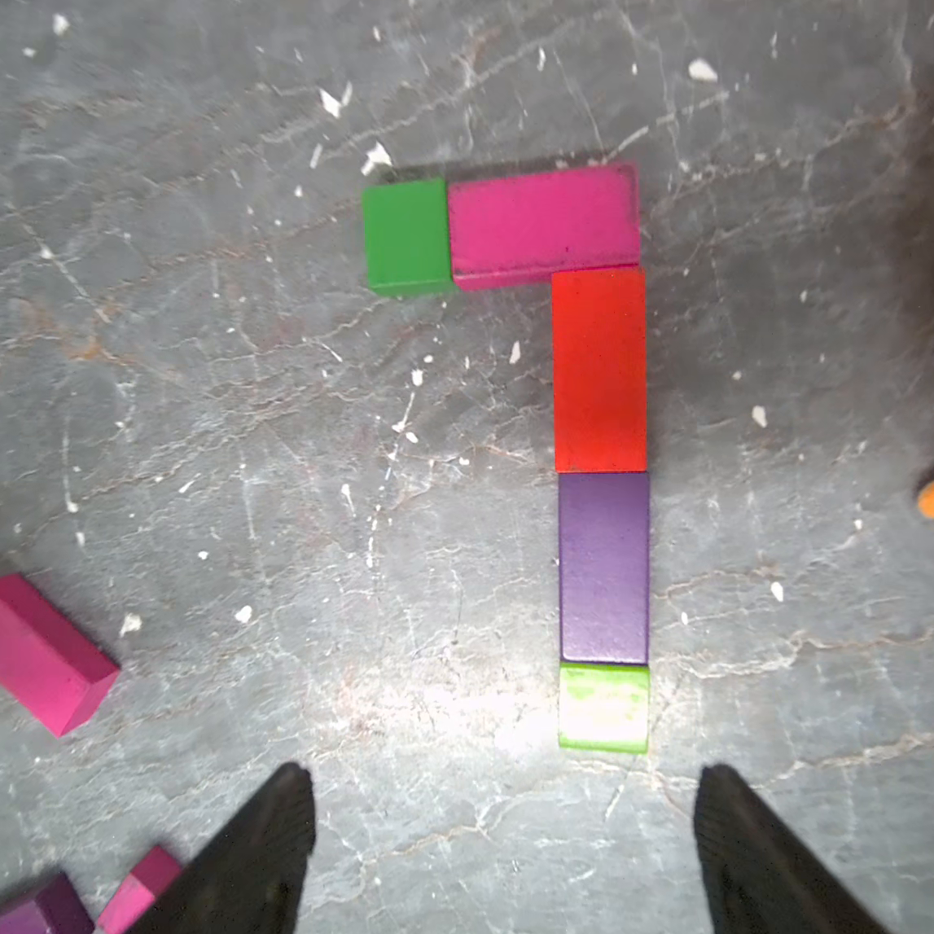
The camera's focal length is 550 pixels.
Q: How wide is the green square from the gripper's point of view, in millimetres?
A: 28 mm
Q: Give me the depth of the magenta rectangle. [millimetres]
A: 174 mm
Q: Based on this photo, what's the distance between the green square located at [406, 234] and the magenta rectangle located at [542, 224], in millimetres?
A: 45 mm
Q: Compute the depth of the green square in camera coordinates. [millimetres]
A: 180 mm
